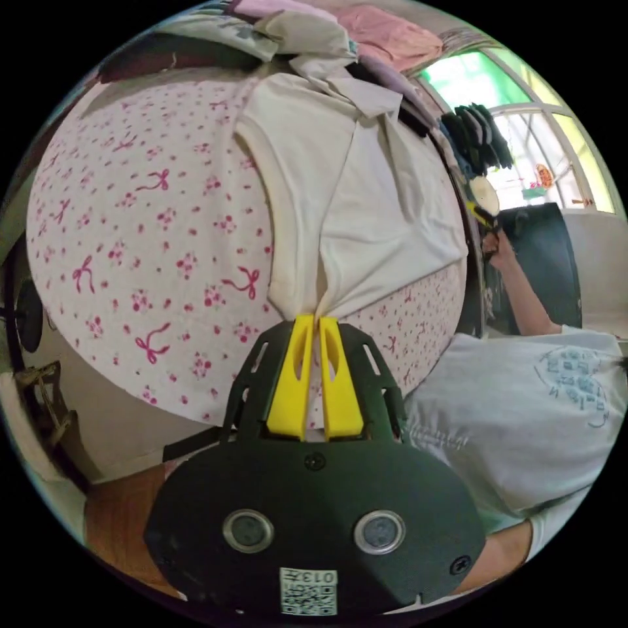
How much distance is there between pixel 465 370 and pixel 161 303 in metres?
0.508

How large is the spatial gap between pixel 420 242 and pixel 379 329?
0.682 ft

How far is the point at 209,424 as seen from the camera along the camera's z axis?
126mm

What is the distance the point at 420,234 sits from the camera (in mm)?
303

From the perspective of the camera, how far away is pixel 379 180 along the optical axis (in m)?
0.239

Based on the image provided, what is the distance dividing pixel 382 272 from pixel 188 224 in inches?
8.72

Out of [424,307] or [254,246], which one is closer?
[254,246]

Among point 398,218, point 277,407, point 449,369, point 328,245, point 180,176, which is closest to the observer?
point 277,407

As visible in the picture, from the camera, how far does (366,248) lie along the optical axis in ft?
0.696

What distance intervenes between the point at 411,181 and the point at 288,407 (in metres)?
0.462

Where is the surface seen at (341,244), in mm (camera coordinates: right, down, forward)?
(28, -80, 193)

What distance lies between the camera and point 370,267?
0.210 metres

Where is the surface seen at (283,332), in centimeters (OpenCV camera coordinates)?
(-1.8, 0.8, 10.3)

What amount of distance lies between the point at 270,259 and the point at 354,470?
15.6cm

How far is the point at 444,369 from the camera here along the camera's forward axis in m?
0.344

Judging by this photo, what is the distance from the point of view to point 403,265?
0.854 ft

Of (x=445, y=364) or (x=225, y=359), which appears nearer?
(x=225, y=359)

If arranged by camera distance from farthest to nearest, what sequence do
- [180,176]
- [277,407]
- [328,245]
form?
[328,245] → [180,176] → [277,407]

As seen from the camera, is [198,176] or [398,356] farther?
[398,356]

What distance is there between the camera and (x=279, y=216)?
0.156m

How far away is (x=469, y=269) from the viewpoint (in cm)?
69.6

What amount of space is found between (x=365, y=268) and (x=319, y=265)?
0.197 feet

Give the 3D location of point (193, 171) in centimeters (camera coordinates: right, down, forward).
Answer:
(-10.8, -12.8, 10.8)
